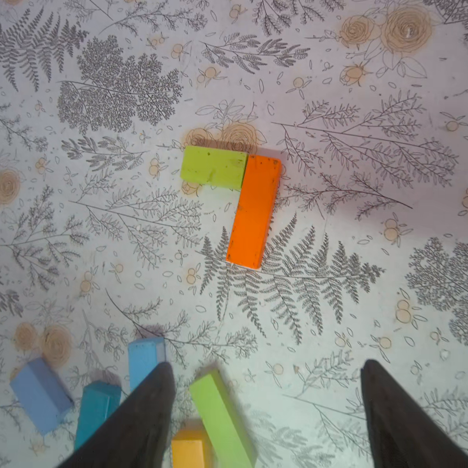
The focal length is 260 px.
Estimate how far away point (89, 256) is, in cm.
27.1
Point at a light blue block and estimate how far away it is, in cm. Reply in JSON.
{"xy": [146, 351], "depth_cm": 23.2}
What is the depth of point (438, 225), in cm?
20.6
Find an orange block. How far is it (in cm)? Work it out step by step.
Pixel: (261, 181)
Edge pixels: (242, 265), (266, 157)
Span in the image = √((266 − 242)² + (265 − 157)²) = 111 px
Real span ≈ 8.9 cm
Distance from the camera = focal length × real span / span in the image = 260 × 8.9 / 111 = 20.8 cm
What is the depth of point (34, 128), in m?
0.304
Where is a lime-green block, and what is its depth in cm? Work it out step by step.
Pixel: (235, 451)
Edge pixels: (206, 431), (239, 416)
Span in the image = √((239 − 206)² + (431 − 416)²) = 36 px
Real span ≈ 2.9 cm
Distance from the camera = focal length × real span / span in the image = 260 × 2.9 / 36 = 20.9 cm
